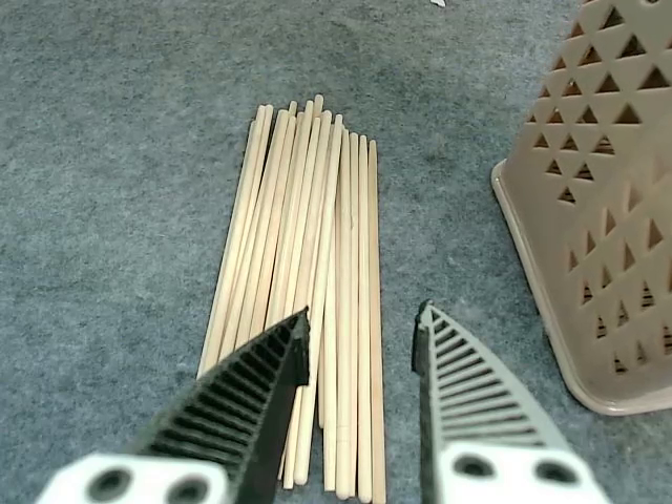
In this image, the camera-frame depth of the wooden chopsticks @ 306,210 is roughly 9.7 inches.
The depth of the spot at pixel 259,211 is 9.9 inches.
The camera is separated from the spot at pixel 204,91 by 12.1 inches.
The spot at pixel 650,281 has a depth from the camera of 6.4 inches.
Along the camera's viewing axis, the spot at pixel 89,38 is 13.1 inches out.
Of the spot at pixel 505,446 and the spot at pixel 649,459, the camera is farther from the spot at pixel 649,459.
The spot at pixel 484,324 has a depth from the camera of 9.0 inches.
